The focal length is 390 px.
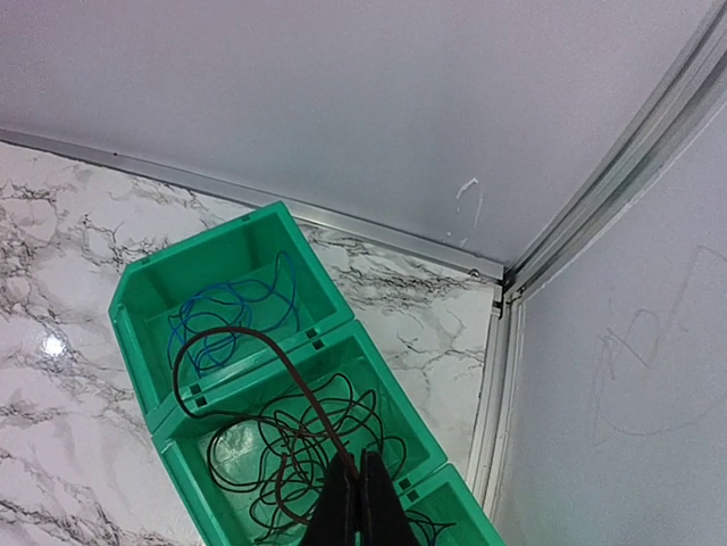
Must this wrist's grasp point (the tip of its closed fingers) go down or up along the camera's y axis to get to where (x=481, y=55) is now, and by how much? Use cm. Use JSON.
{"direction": "up", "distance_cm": 20.6}

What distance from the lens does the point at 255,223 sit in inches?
12.33

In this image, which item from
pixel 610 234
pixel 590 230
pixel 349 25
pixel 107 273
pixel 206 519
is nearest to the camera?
pixel 206 519

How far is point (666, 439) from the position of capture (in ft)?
0.545

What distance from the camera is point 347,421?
0.310 metres

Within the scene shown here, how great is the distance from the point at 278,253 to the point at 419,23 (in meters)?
0.228

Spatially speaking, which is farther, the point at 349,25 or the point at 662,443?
the point at 349,25

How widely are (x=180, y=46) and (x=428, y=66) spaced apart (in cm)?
21.9

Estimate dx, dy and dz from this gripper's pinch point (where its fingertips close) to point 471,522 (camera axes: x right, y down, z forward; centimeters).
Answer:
(7.8, 11.7, 12.4)

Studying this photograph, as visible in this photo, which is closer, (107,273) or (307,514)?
(307,514)

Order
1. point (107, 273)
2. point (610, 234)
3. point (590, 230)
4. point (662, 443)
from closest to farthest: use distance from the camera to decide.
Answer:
point (662, 443), point (610, 234), point (590, 230), point (107, 273)

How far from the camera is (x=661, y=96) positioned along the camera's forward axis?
206mm

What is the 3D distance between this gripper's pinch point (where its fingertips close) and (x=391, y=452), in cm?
23.1

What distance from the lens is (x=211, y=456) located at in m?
0.281

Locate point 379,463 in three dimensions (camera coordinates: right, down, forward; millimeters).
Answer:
(6, 45, 84)

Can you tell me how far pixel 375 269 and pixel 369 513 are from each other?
33.4 cm

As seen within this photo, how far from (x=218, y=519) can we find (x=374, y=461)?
217 mm

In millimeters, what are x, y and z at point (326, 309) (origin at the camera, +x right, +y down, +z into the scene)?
(-21, 31, 302)

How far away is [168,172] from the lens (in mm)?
423

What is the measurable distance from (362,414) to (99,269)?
30.1 cm

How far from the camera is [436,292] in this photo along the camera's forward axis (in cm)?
39.2

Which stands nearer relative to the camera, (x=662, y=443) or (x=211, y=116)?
(x=662, y=443)

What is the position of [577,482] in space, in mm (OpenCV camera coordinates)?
(167, 159, 231)

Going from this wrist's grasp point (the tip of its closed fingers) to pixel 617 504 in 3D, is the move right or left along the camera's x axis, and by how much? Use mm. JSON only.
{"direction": "right", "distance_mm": 169}

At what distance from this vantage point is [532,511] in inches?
10.58

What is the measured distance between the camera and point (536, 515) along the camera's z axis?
0.260 m

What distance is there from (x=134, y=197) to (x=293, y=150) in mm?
198
